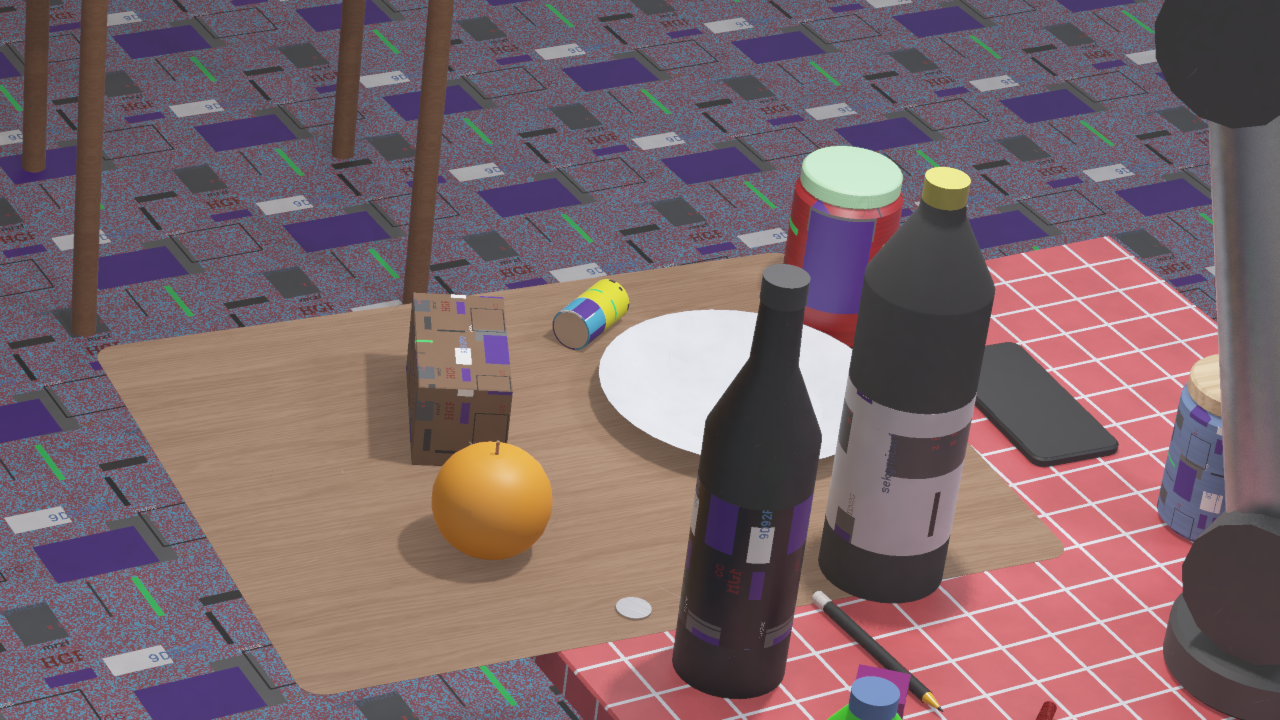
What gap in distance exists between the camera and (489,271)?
425.4 centimetres

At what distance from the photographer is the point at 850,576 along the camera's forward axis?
2494 mm

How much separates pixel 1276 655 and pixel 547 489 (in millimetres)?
502

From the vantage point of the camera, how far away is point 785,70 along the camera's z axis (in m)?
4.79

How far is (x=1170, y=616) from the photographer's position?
8.088 ft

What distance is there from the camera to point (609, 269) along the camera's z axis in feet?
14.07

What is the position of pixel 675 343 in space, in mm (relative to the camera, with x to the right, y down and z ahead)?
(27, -13, 2741)

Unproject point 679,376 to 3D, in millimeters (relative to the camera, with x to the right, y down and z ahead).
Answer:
(30, 12, 2716)

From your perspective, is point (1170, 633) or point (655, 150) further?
point (655, 150)

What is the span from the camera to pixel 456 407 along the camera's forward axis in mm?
2557

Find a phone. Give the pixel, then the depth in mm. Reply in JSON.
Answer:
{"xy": [1037, 410], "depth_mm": 2723}

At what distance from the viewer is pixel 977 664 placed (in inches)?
96.31

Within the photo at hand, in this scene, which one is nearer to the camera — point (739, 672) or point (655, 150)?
point (739, 672)

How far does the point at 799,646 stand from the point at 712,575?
0.13 metres

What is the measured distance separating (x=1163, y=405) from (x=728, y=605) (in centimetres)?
55.7

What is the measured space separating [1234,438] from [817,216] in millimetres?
463

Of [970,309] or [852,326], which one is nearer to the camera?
[970,309]

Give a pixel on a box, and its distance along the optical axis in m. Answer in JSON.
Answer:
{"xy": [456, 375], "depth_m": 2.563}

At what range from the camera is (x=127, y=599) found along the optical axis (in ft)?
11.86
